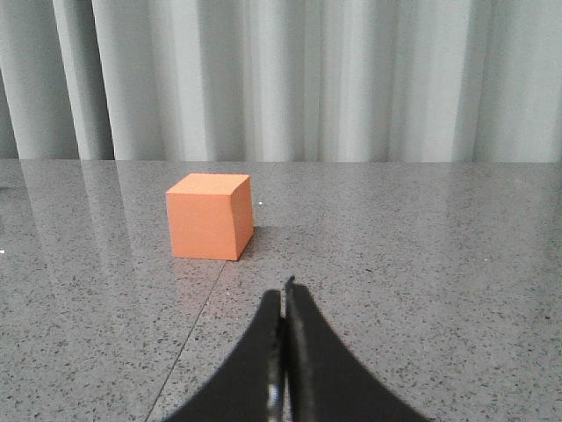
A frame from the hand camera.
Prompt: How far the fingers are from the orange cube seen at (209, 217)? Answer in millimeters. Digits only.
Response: 266

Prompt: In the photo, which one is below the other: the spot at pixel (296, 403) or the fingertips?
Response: the spot at pixel (296, 403)

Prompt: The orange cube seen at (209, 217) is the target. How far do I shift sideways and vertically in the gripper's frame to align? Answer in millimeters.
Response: 64 left and 74 down

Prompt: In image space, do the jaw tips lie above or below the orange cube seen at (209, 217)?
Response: below

